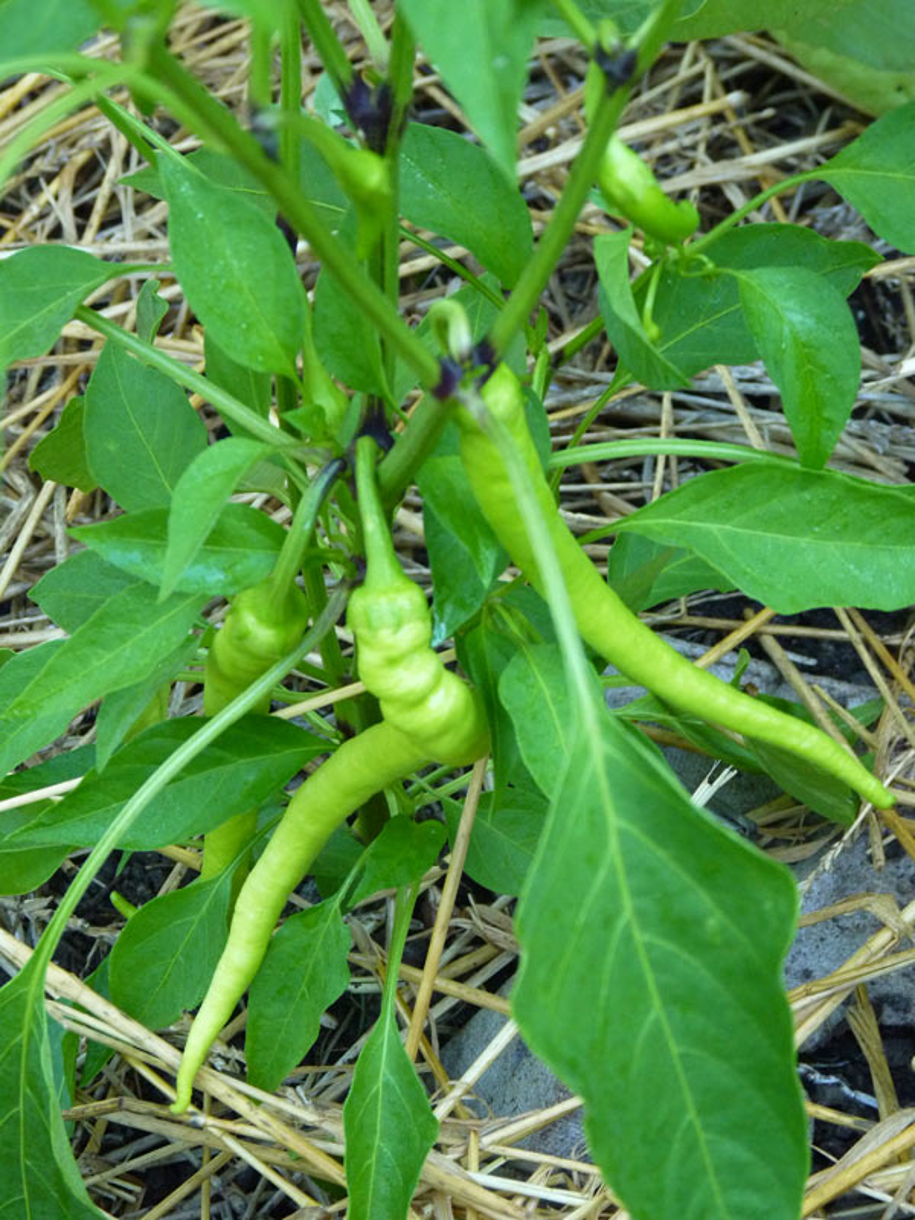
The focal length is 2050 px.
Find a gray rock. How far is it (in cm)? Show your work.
Position in the image: (804, 959)
Opposite edges: (484, 1115), (868, 694)
Size in pixels = √((868 - 484)² + (1115 - 694)²) = 570 px
Real size ≈ 17.7 cm
Distance = focal length · real size / size in pixels = 2050 · 17.7 / 570 = 63.7 cm
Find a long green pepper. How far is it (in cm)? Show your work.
Position in the image: (351, 767)
Opposite edges: (182, 1110), (374, 447)
Size in pixels = √((374 - 182)² + (1110 - 447)²) = 690 px
Real size ≈ 16.4 cm
Distance = focal length · real size / size in pixels = 2050 · 16.4 / 690 = 48.7 cm
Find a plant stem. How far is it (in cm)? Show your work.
Position in the image: (293, 211)
Opposite edges: (156, 49), (436, 382)
Size in pixels = √((436 - 156)² + (382 - 49)²) = 435 px
Real size ≈ 8.8 cm
Distance = focal length · real size / size in pixels = 2050 · 8.8 / 435 = 41.5 cm
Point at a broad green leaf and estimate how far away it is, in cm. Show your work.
Position in the image: (186, 795)
Opposite edges: (16, 834), (324, 743)
Size in pixels = √((324 - 16)² + (834 - 743)²) = 321 px
Real size ≈ 8.3 cm
Distance = focal length · real size / size in pixels = 2050 · 8.3 / 321 = 53.0 cm
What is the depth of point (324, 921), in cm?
55.5
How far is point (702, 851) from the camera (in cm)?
42.9
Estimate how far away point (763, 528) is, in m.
0.494
